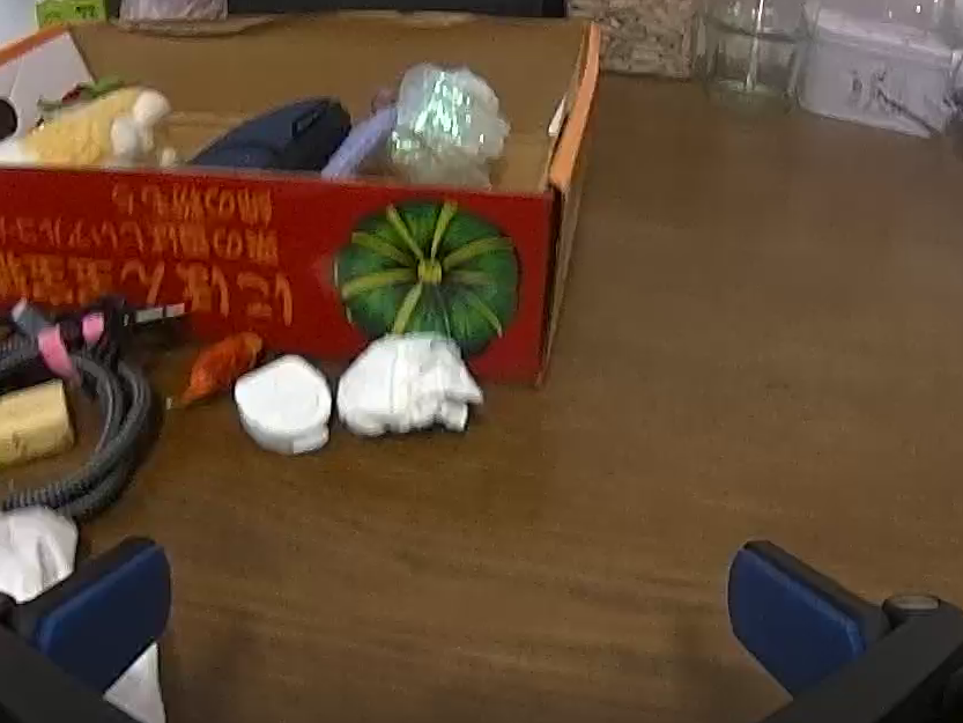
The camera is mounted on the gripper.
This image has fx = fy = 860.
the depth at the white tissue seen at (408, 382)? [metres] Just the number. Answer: 0.261
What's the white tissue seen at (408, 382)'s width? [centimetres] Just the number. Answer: 4.3
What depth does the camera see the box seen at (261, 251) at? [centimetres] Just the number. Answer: 27.7
